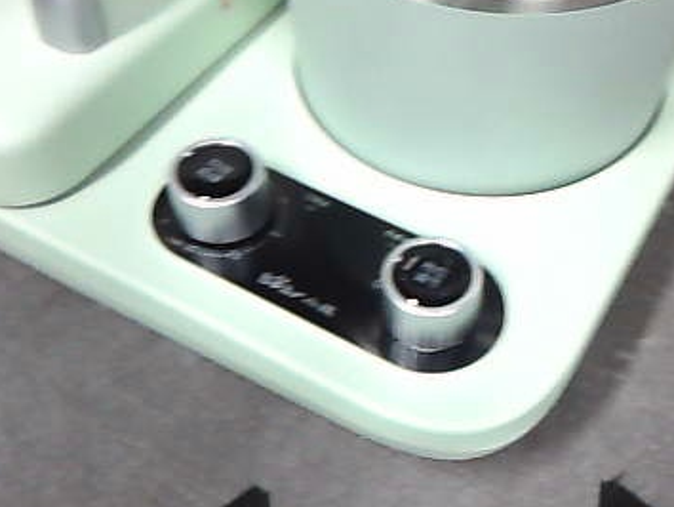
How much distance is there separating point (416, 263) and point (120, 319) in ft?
0.458

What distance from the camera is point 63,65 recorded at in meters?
0.321

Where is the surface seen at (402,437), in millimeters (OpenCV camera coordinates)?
(21, 60, 275)

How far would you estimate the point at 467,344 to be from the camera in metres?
0.281

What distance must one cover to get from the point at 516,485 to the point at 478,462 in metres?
0.016

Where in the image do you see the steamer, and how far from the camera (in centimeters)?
[495, 71], 27.6 centimeters

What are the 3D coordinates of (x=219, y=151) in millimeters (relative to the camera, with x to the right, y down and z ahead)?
(-40, -35, 308)

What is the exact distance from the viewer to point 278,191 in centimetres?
32.4

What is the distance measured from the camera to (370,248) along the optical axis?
306 millimetres

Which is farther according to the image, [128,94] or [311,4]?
[128,94]

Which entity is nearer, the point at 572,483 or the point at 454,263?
the point at 454,263

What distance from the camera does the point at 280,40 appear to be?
377 mm

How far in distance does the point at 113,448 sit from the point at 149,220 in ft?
0.280

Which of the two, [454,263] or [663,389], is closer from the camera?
[454,263]

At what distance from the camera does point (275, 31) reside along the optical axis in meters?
0.381

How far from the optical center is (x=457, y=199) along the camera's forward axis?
0.321 meters

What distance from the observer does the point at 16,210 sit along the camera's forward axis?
326 millimetres

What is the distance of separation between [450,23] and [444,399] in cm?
11.7
